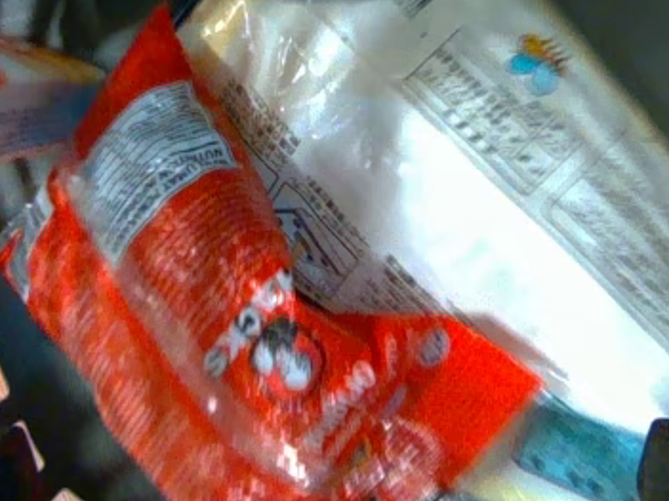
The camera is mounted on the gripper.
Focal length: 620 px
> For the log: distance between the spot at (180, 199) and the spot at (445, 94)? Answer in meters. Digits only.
0.07
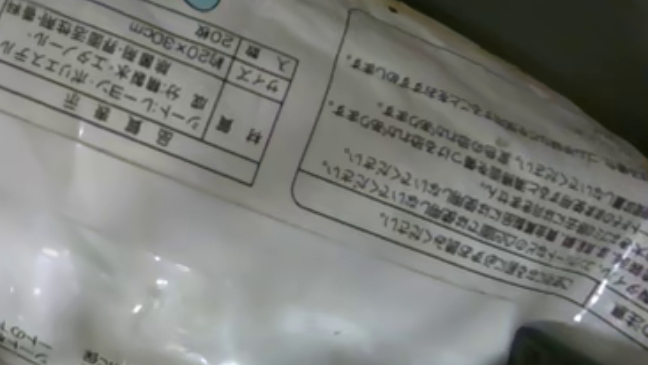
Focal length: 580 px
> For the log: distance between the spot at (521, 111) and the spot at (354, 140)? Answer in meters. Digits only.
0.03
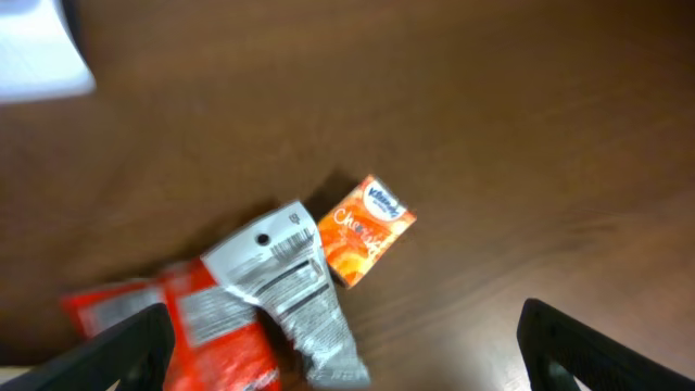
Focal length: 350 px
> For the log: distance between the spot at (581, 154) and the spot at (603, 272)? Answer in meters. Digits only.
0.13
